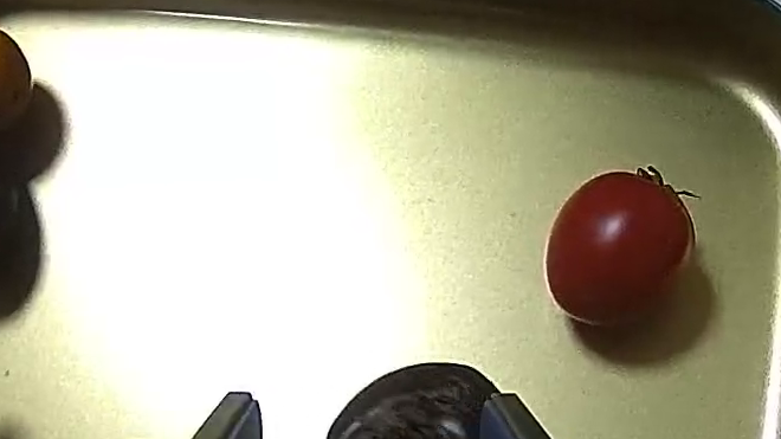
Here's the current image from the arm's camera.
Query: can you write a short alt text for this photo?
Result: a gripper's view of a shiny tray with a few round items resting in it.
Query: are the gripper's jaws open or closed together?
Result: they're open, with a gap between the two tips.
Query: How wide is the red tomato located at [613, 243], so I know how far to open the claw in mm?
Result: roughly 39 millimetres
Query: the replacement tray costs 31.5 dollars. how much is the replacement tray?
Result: 31.5 dollars
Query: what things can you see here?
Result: there's a red tomato, a dark rounded object between the gripper tips, part of an orange round thing and another dark object at the left edge, all on a gold-toned tray.
